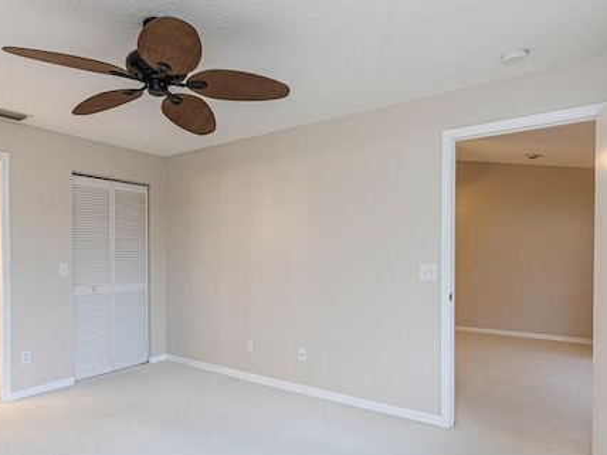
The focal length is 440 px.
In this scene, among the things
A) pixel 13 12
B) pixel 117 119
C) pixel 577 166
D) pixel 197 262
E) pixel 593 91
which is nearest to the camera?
pixel 13 12

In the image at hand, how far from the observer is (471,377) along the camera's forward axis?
178 inches

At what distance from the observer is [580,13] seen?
7.54 ft

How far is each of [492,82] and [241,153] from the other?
7.28 ft

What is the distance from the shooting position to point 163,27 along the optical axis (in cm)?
155

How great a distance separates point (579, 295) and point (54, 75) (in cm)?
682

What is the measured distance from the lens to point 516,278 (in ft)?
22.7

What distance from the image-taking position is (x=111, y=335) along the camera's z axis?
4.30 metres

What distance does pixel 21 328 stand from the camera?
3.45m

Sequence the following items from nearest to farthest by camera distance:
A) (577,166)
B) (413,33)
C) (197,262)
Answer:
(413,33), (197,262), (577,166)

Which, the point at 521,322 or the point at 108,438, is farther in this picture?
the point at 521,322

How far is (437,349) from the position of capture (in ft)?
10.6

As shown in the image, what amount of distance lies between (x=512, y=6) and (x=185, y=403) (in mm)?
3341

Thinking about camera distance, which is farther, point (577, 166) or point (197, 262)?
point (577, 166)

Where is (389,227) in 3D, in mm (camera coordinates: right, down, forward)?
(642, 10, 3471)

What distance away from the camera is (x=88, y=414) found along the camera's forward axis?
308cm

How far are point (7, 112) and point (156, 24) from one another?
2.49m

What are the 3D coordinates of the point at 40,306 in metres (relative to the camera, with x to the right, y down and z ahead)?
(-2.36, 0.71, 3.61)

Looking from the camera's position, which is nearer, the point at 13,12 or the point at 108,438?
the point at 13,12

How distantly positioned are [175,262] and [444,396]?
3068 millimetres

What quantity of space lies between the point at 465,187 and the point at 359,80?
4.93 meters

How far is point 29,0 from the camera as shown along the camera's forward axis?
186cm

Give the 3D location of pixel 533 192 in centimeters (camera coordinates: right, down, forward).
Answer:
(332, -49, 689)
